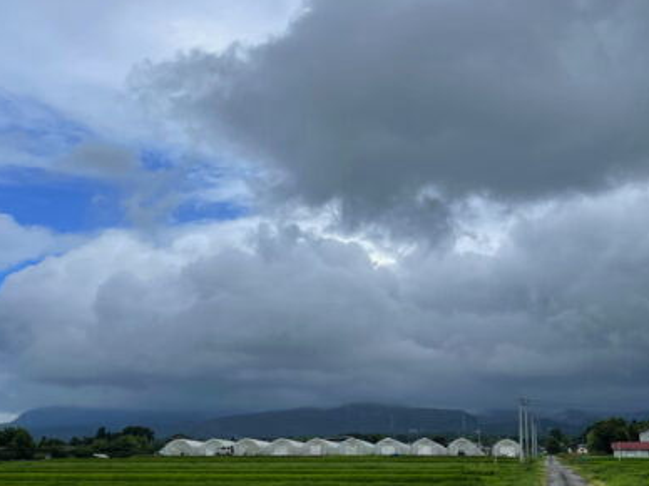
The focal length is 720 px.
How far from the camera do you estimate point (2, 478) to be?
5468 centimetres

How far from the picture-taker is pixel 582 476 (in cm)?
7396

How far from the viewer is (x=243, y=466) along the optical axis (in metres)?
78.7

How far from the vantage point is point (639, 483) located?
49715 mm

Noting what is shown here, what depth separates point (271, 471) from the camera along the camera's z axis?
63.1 meters

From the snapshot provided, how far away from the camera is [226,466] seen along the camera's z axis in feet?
258

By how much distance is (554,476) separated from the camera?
7304 cm
